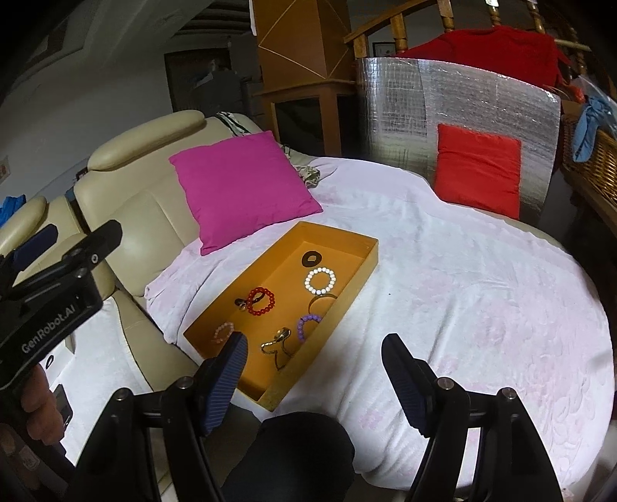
1. Report the depth value at point <315, 133>. Give it in mm. Leave out the unit.
1021
2. From where this photo was taken, how far away is point <225, 330>? Give it in mm. Leave out the unit.
427
3. Point <383, 451> and point <473, 243>: which one is nearer to the camera?
point <383, 451>
4. camera to point <235, 433> distance pls
Give it in mm. Leave out the unit.
358
5. Which one is closer up, point <294, 378> or point <139, 145>?
point <294, 378>
6. Distance of point <315, 133> relative to point <139, 145>? Give it in mm. Leave out the unit.
802
